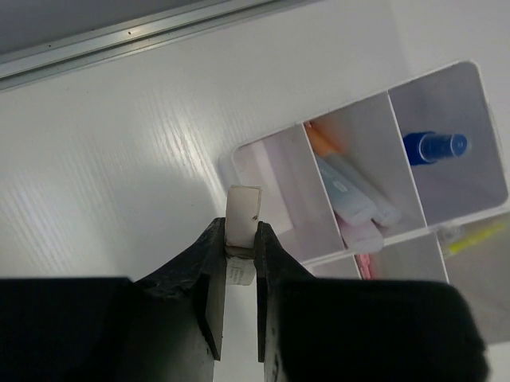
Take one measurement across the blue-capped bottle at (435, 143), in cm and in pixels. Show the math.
Real span ≈ 1.9 cm
Endpoints: (434, 132), (437, 161)
Apparent span = √((437 − 434)² + (161 − 132)²) = 29 px
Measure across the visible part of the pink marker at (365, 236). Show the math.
Real span ≈ 2.7 cm
Endpoints: (340, 233), (383, 239)
Apparent span = √((383 − 340)² + (239 − 233)²) = 43 px
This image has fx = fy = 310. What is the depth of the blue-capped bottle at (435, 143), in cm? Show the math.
Distance = focal length × real span / apparent span = 310 × 1.9 / 29 = 20.3 cm
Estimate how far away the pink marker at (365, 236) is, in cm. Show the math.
Distance = focal length × real span / apparent span = 310 × 2.7 / 43 = 19.5 cm
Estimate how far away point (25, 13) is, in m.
0.229
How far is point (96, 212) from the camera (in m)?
0.256
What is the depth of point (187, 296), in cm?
6.1
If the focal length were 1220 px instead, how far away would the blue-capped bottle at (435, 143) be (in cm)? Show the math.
Distance = focal length × real span / apparent span = 1220 × 1.9 / 29 = 79.9 cm
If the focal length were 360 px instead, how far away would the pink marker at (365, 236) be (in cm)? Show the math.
Distance = focal length × real span / apparent span = 360 × 2.7 / 43 = 22.6 cm
